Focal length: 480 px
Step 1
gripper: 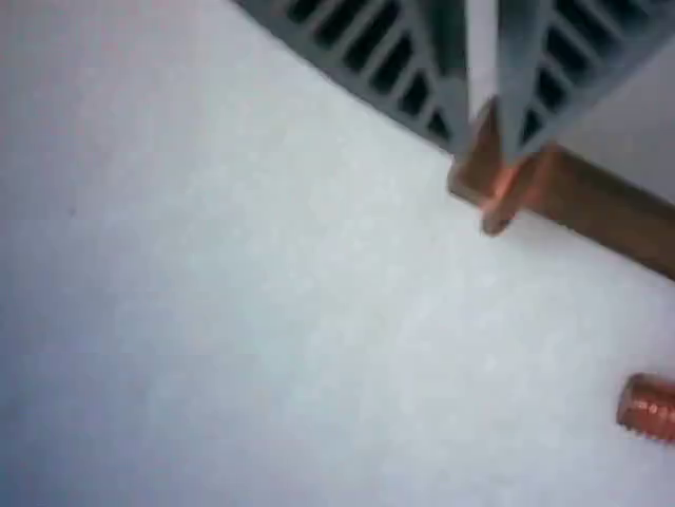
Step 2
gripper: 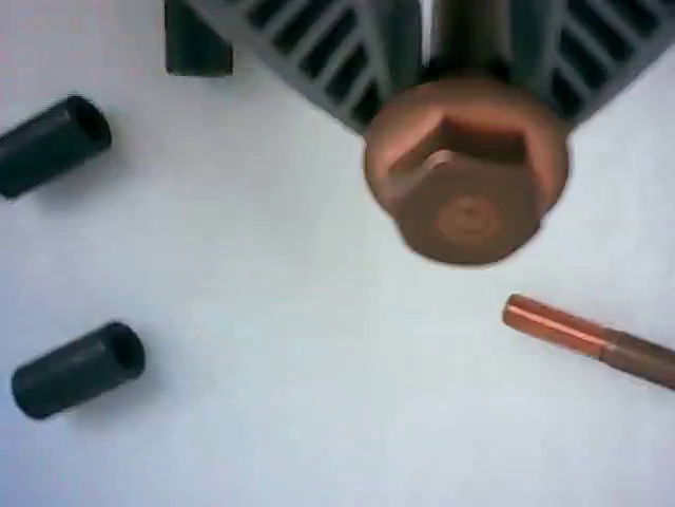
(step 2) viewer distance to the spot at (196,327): 0.259 m.
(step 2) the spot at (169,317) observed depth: 0.258 m.
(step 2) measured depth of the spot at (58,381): 0.226 m.
